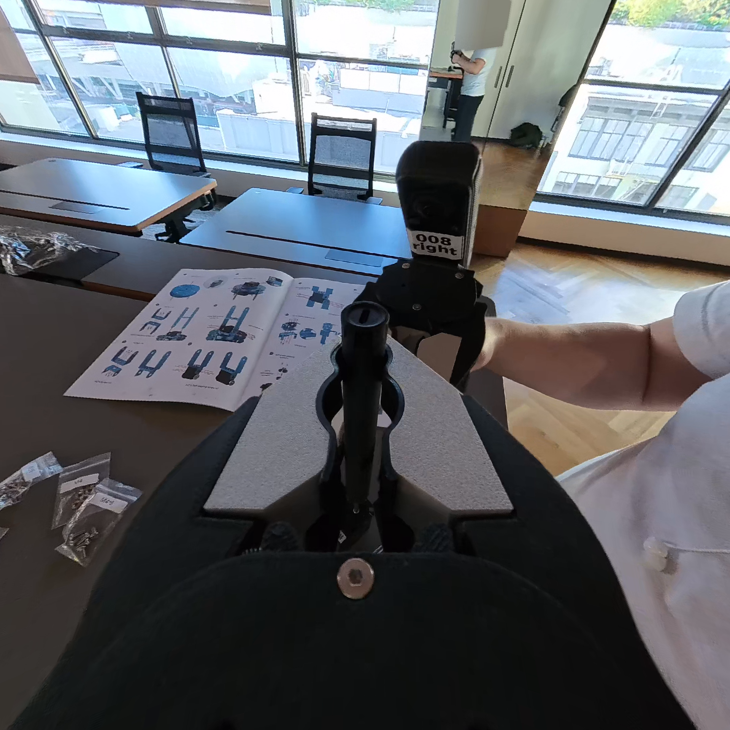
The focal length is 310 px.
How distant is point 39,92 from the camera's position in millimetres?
3226

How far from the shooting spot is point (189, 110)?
2096mm

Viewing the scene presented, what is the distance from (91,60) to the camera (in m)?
2.931

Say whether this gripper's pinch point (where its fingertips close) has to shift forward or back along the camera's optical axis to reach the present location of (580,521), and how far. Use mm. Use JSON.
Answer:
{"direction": "back", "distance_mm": 91}

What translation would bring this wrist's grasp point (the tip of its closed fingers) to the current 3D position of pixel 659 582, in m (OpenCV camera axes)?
(0.182, 0.149, 0.037)

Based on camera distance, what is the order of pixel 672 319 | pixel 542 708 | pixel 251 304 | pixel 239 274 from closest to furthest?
pixel 542 708 < pixel 672 319 < pixel 251 304 < pixel 239 274

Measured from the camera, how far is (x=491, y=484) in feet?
0.226

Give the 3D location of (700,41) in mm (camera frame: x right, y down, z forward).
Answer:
(2321, -2235, 2116)

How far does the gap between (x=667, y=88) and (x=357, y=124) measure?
2421mm

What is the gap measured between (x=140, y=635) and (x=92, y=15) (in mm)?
4689

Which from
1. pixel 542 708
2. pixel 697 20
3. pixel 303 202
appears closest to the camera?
pixel 542 708

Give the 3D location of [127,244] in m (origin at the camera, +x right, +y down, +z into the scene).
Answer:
(-0.465, -0.237, 0.600)

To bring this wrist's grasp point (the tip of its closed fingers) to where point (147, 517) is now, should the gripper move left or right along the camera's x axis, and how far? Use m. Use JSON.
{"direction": "left", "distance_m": 0.044}

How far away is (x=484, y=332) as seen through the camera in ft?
0.647

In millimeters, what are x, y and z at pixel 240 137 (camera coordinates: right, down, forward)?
(-1285, -2345, 3161)

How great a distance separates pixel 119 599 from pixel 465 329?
19.4cm

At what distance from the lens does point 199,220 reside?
8.530 feet

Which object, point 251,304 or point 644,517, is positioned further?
point 251,304

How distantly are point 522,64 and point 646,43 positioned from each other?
81.2cm

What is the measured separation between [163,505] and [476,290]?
0.678ft

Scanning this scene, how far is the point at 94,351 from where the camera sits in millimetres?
407

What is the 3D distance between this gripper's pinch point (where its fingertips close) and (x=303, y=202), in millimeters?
1939

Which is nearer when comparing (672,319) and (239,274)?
(672,319)

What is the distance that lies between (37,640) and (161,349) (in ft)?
0.965

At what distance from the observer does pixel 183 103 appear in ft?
6.833

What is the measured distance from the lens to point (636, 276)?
2.709 meters

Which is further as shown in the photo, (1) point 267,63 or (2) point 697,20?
(1) point 267,63
